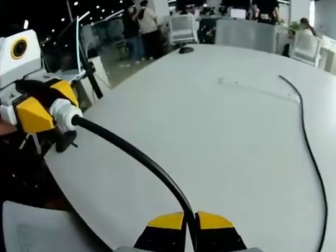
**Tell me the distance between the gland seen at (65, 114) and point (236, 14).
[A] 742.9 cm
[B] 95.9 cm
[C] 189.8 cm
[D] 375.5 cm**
D

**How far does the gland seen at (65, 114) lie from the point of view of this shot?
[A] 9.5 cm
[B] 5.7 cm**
A

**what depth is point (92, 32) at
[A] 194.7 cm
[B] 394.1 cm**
B

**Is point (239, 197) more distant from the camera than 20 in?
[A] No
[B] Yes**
A

